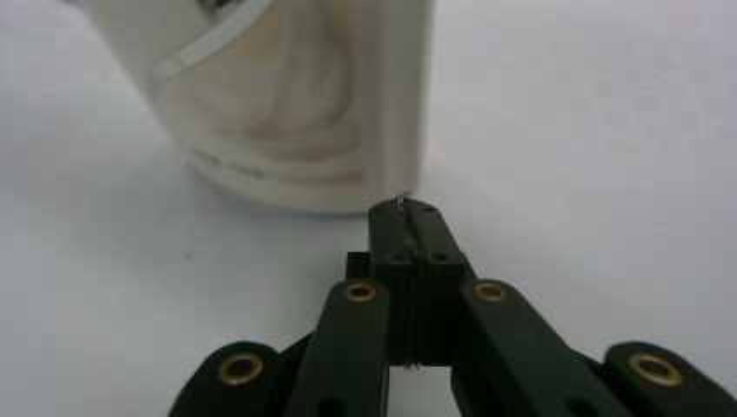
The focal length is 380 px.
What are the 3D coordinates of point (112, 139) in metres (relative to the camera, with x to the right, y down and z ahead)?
(-0.111, -0.029, 0.162)

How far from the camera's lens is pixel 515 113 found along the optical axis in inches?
6.56

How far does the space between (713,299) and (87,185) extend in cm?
23.4

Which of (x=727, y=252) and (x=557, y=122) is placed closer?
(x=727, y=252)

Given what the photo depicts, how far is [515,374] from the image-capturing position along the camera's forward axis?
52 mm

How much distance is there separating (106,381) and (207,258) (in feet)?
0.154

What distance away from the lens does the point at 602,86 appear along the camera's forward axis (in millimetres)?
174

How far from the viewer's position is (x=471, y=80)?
177 millimetres

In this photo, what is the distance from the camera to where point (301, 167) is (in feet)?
0.389

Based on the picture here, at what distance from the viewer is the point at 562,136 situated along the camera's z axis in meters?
0.160

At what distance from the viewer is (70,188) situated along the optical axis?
0.494 feet

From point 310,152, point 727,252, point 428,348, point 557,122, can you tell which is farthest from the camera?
point 557,122

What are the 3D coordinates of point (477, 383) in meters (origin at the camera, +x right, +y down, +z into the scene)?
(0.019, 0.031, 0.067)

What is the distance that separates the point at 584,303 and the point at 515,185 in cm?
4.9

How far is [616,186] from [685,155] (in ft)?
0.120

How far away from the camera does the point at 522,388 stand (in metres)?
0.049

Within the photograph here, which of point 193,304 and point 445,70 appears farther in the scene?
point 445,70
